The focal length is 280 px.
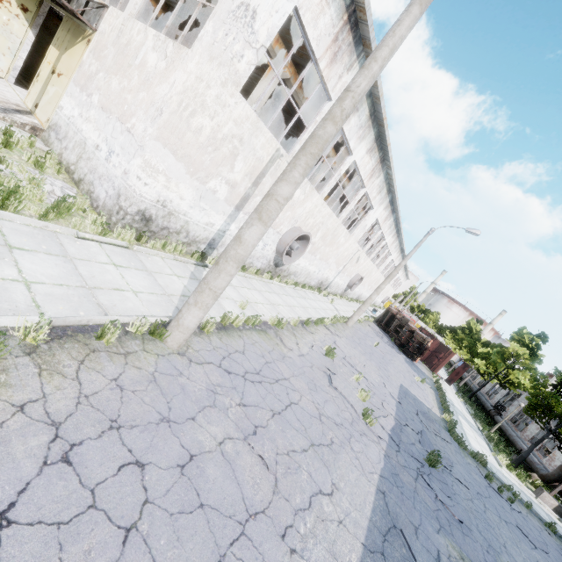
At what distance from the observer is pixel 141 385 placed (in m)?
4.50

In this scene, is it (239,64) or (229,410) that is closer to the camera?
(229,410)

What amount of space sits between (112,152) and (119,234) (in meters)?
2.76

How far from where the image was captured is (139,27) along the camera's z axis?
8.83 meters

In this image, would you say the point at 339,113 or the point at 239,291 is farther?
the point at 239,291

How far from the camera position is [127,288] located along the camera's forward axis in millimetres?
6441

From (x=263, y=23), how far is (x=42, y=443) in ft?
31.8

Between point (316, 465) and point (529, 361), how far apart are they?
106 feet

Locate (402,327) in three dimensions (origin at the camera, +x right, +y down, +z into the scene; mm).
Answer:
(13688, 5287, 31625)

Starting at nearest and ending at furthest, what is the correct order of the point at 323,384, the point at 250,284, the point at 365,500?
the point at 365,500, the point at 323,384, the point at 250,284

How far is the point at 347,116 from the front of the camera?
4.80m

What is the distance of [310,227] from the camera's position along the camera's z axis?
650 inches

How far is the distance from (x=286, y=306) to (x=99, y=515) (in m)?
11.6

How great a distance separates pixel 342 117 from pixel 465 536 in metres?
10.3

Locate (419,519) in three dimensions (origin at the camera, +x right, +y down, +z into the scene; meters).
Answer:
(3.17, 5.47, 6.45)

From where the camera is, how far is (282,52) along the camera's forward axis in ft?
37.3

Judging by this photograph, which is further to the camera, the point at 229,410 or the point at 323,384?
the point at 323,384

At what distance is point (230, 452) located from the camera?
179 inches

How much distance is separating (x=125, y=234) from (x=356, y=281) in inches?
1025

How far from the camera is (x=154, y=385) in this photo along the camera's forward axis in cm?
466

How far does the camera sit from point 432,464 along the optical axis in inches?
361

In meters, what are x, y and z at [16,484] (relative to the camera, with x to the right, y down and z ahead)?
(-2.50, 1.92, 2.65)

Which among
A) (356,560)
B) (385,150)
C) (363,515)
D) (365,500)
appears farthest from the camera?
(385,150)
